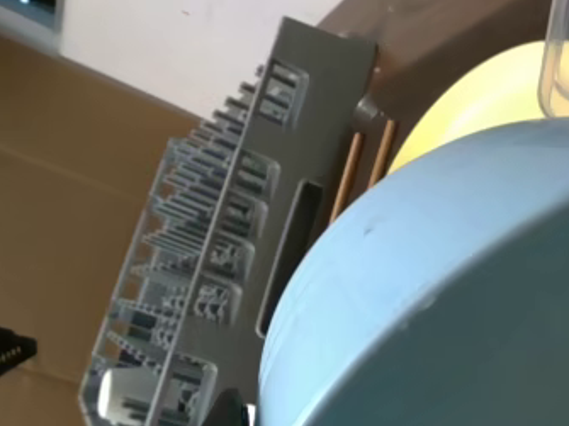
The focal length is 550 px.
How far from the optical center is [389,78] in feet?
1.608

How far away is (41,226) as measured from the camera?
102.8cm

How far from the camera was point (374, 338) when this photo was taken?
0.215 ft

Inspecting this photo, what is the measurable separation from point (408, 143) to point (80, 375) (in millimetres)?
876

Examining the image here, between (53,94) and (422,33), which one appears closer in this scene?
(422,33)

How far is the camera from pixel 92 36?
1.012 m

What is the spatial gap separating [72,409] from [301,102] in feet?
2.661

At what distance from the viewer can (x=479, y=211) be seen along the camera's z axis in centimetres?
7.2

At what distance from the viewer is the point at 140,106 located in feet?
3.762

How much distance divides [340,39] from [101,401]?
477mm

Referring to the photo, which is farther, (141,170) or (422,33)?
(141,170)

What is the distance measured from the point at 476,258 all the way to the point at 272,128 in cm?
44.7

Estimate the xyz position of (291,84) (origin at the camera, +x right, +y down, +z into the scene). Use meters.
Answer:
(0.005, -0.119, 0.517)

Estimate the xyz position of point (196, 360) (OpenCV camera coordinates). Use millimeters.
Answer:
(-75, 124, 455)

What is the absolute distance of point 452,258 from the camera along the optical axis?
0.217ft

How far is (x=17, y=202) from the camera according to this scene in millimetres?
1016

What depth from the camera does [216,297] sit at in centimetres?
47.3

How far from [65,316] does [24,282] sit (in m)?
0.099

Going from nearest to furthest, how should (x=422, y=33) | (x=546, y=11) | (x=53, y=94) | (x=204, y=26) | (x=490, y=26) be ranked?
(x=546, y=11) < (x=490, y=26) < (x=422, y=33) < (x=204, y=26) < (x=53, y=94)

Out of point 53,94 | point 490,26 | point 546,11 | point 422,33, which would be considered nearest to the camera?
point 546,11

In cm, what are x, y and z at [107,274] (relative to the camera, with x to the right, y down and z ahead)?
(-35.1, 12.1, 106.9)

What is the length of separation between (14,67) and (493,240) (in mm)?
1162
